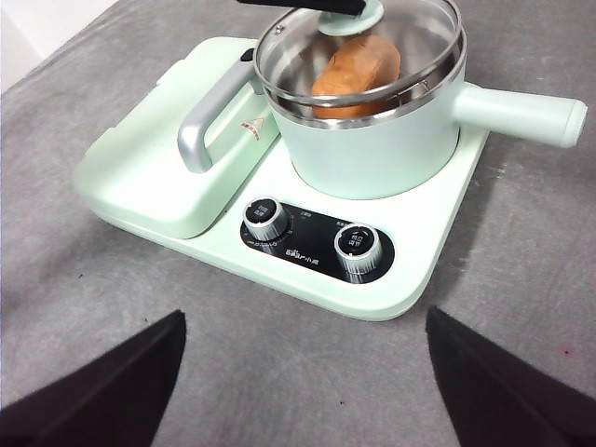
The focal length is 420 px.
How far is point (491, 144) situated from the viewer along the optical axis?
16.62 inches

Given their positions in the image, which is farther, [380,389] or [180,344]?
[380,389]

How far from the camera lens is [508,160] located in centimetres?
40.6

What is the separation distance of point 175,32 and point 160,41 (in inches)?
1.29

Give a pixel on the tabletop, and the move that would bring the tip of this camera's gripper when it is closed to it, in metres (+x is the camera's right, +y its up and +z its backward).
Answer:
(521,308), offset (0.163, -0.036, -0.196)

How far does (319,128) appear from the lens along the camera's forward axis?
29.8 cm

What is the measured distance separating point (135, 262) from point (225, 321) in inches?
5.42

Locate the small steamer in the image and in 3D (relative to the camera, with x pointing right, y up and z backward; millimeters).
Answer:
(372, 140), at (48, 58, -297)

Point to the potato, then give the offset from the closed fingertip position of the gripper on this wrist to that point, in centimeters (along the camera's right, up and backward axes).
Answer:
(358, 65), offset (3.9, 14.8, -19.5)

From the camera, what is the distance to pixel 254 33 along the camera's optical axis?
68.5 cm

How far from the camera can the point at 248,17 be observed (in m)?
0.726

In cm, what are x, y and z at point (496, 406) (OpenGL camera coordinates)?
(3.9, -3.7, -8.5)

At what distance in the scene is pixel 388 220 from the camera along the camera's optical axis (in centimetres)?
33.1

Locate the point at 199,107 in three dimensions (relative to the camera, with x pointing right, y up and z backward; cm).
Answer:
(-9.0, 9.8, -35.9)

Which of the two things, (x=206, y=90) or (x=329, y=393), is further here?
(x=206, y=90)

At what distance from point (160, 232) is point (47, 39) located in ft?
3.897

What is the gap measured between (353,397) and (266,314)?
10.3cm

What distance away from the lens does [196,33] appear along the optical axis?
2.417 ft

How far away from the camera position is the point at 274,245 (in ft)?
1.122

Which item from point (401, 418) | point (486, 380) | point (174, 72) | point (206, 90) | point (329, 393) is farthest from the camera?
point (174, 72)
